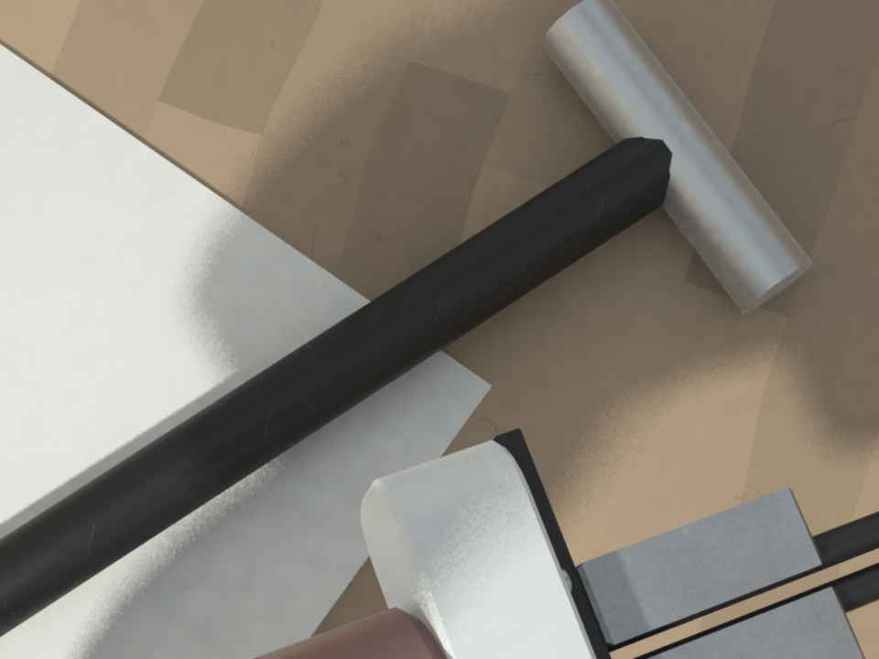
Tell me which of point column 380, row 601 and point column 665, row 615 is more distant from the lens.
point column 380, row 601
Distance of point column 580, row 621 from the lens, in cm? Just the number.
29.6
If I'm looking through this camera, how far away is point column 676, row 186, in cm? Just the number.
48.6
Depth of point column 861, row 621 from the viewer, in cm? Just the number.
47.7
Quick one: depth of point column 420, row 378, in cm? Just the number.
49.3
